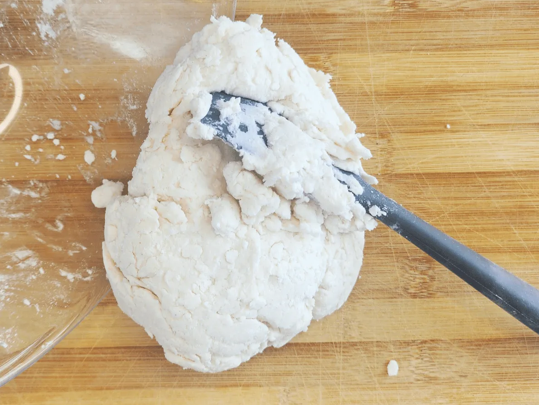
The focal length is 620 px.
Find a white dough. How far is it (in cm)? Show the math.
Pixel: (231, 209)
Endpoints: (207, 370), (258, 18)
Size in the image = √((258 - 207)² + (370 - 18)²) = 356 px
True size ≈ 17.8 cm
Distance = focal length · true size / size in the image = 620 · 17.8 / 356 = 31.0 cm
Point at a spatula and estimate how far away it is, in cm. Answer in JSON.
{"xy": [430, 241], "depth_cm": 30.5}
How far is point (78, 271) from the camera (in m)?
0.334
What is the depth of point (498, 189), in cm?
37.2
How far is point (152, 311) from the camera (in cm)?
31.6
